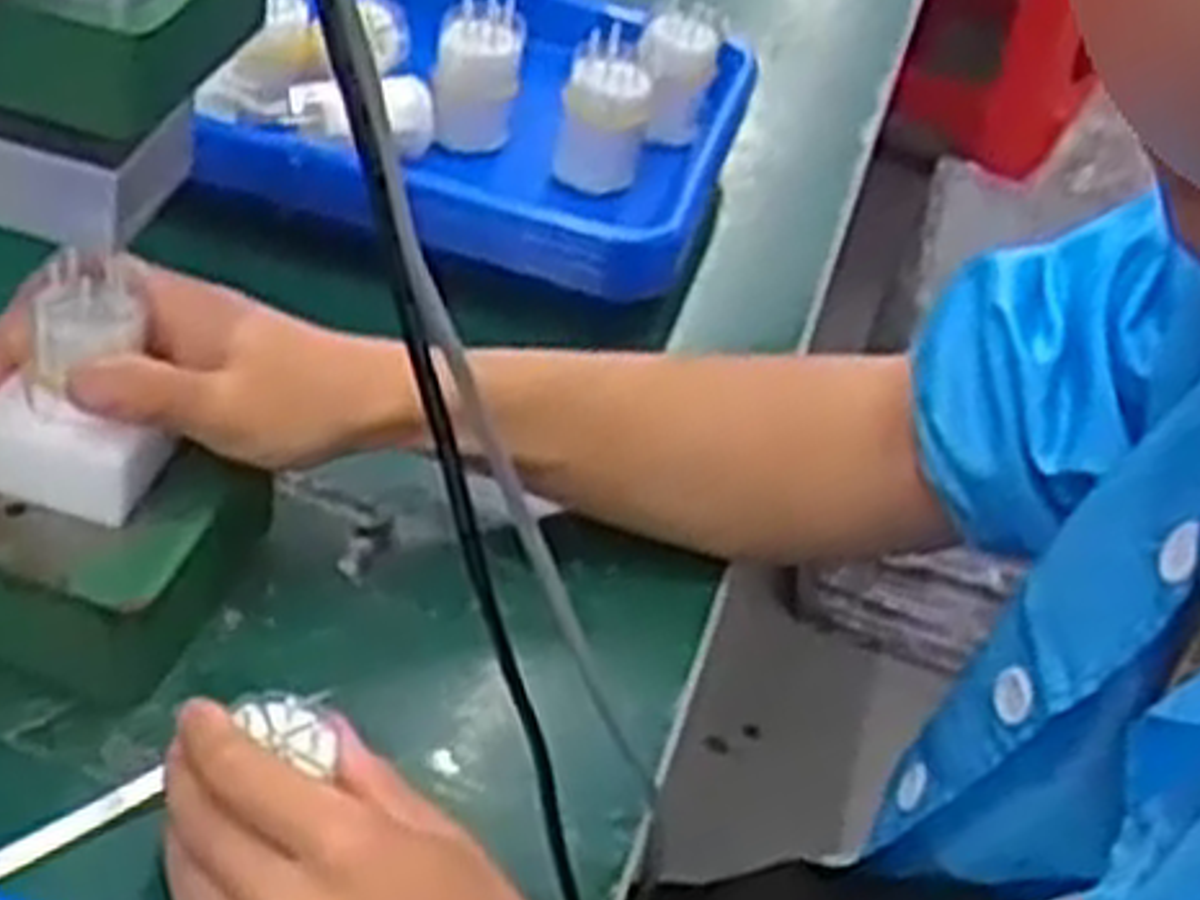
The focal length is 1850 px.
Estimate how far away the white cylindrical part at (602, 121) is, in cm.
88.5
